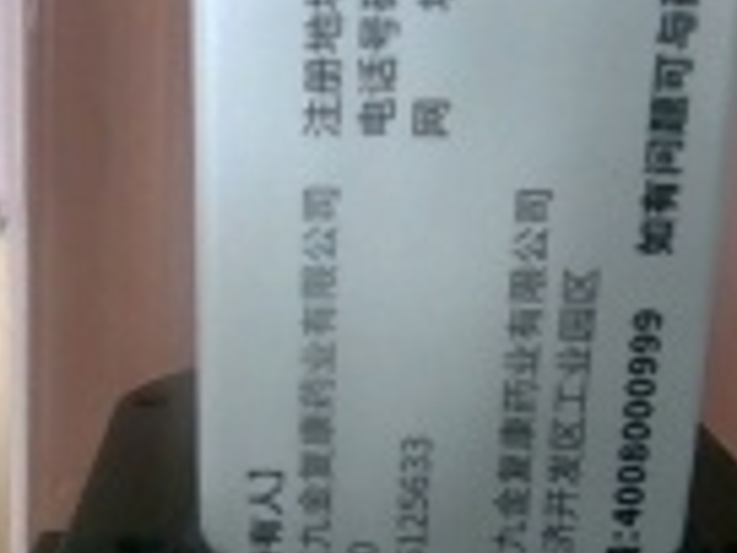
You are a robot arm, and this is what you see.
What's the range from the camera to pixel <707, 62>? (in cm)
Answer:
7
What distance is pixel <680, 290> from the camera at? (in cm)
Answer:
7
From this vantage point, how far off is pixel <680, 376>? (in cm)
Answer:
7
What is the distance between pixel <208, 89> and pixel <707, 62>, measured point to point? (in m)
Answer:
0.03
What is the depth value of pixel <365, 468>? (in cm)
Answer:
7
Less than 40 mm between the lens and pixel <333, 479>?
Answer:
Nope
